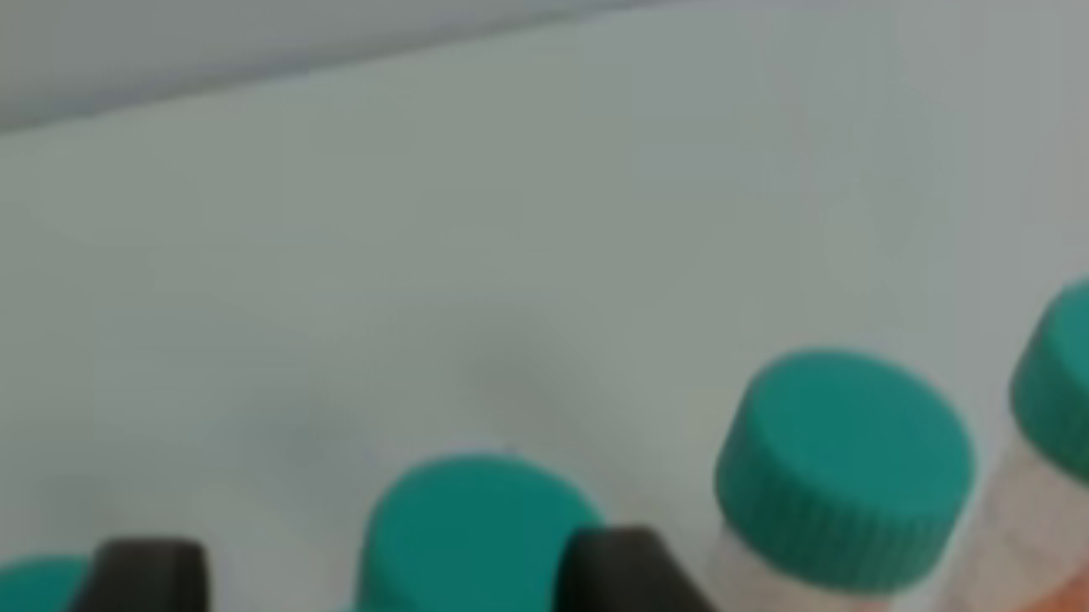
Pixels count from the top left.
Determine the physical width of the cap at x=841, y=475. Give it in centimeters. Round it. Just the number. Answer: 2
